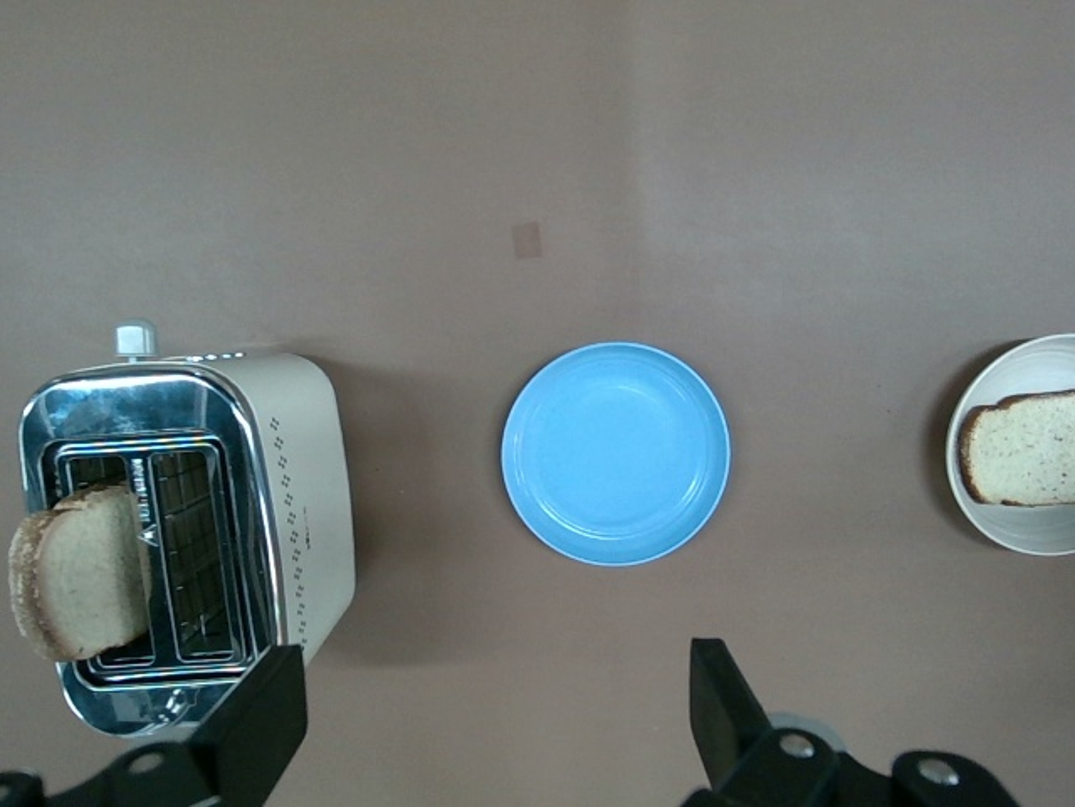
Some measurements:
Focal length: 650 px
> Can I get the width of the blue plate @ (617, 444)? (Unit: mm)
about 199 mm
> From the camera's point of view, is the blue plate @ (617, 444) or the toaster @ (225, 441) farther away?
the blue plate
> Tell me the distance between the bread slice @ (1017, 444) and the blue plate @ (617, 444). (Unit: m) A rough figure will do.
about 0.35 m
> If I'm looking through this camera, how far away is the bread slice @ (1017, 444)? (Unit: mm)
about 571 mm
